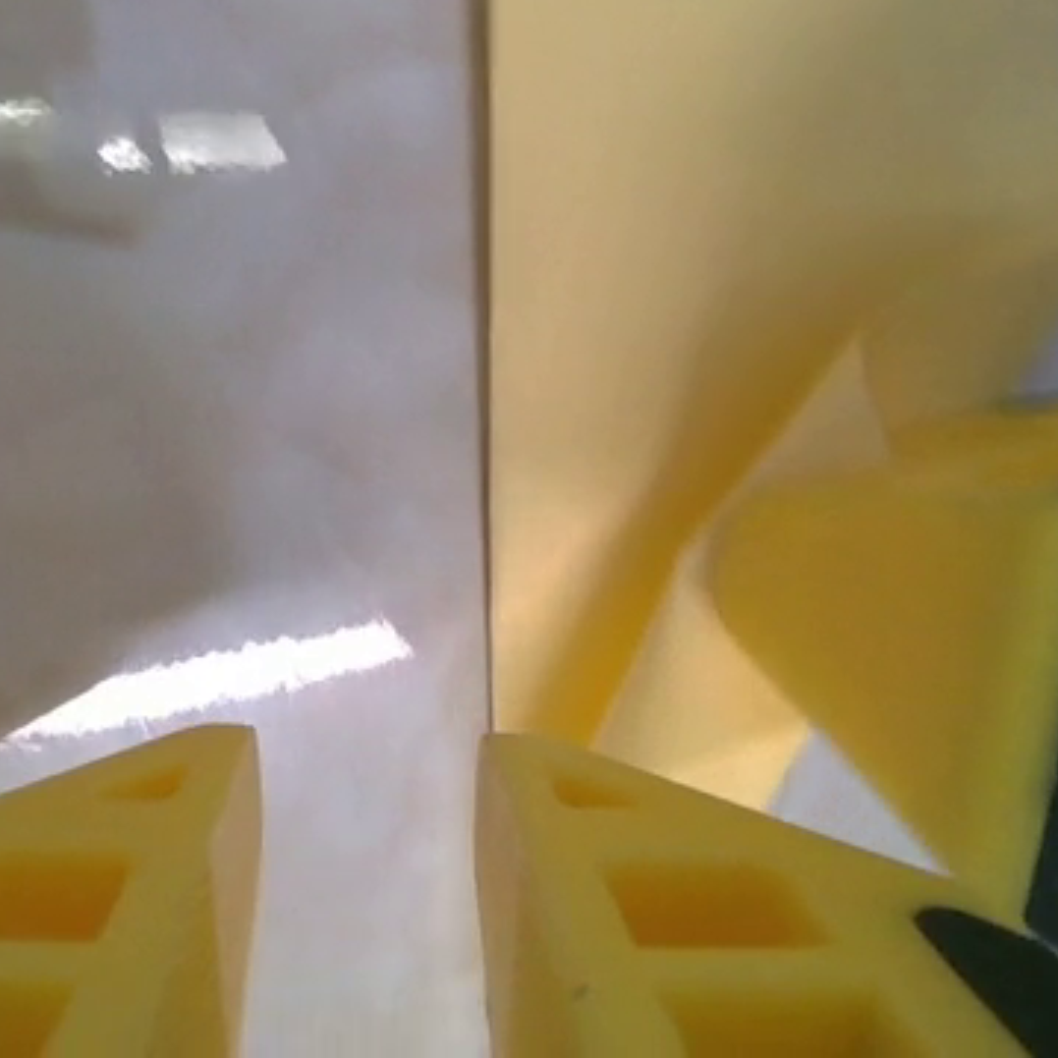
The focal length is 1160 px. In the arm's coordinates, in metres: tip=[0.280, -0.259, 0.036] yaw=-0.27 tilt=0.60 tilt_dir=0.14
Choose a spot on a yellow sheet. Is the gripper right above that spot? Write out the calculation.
Yellow sheet: at (791, 225)
Going straight down, the gripper lands at: (252, 671)
Error right in the image ≈ 0.068 m
Error up in the image ≈ 0.040 m
Image right, in the arm's axes = (cos(yaw), sin(yaw)) = (cos(-0.27), sin(-0.27)) = (0.964, -0.267)
Image up, in the arm's axes = (-sin(yaw), cos(yaw)) = (0.267, 0.964)
Move = error right × image right + error up × image up = 0.068 × (0.964, -0.267) + 0.040 × (0.267, 0.964) = (0.076, 0.020) m
New position = tip + move = (0.280, -0.259) + (0.076, 0.020) = (0.356, -0.239) m
Length of the move = √(0.076² + 0.020²) = 0.079 m
Lined up (within 0.02 m)? 0.079 ≥ 0.02, so no
